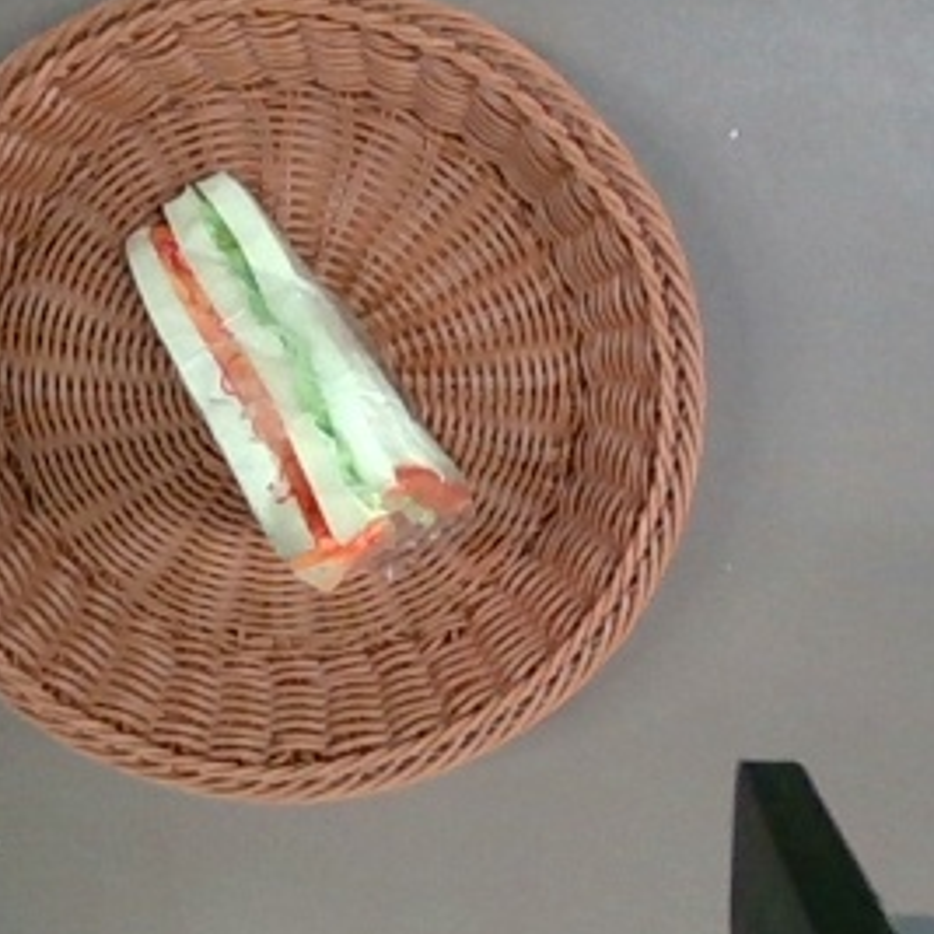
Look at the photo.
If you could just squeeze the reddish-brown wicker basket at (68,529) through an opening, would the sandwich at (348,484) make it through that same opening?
yes
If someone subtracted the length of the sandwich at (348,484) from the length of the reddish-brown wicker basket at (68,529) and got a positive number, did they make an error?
no
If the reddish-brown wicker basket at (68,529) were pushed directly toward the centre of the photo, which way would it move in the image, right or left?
right
